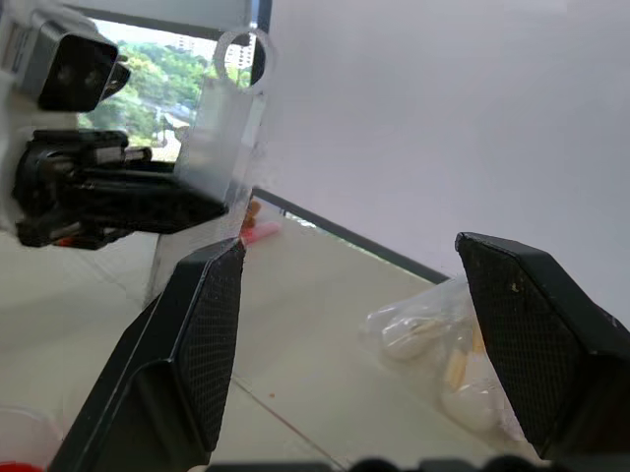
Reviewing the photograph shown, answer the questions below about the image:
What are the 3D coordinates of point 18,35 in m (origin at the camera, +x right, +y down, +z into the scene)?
(-0.125, -0.087, 0.163)

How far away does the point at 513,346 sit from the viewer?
7.6 centimetres

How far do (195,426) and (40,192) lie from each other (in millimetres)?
156

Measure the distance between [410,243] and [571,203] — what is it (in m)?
0.263

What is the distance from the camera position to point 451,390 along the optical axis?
1.099 feet

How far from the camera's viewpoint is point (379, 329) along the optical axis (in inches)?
18.20

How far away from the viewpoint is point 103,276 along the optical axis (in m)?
0.505

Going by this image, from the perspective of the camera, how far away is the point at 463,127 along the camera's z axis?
2.098 feet

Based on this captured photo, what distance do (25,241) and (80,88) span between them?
7.6 centimetres

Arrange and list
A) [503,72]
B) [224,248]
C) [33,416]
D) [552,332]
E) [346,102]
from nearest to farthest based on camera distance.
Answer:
[552,332] < [224,248] < [33,416] < [503,72] < [346,102]

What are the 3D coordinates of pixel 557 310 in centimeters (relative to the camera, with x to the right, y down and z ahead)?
(4.1, 1.2, 6.4)

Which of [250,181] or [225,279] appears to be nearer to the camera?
[225,279]

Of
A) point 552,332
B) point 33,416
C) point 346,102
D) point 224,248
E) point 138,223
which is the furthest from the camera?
point 346,102

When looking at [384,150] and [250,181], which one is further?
[384,150]

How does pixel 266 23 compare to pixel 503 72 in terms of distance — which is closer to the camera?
pixel 503 72

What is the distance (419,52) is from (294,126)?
0.300m

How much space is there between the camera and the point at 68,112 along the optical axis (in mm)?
186

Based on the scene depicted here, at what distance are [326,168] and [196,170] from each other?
653mm

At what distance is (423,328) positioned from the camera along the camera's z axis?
15.53 inches

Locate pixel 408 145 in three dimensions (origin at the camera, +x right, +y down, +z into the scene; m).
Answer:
(0.178, -0.168, 0.704)

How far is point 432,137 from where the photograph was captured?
674 millimetres

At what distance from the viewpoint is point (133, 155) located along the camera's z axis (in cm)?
21.8

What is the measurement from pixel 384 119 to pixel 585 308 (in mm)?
704
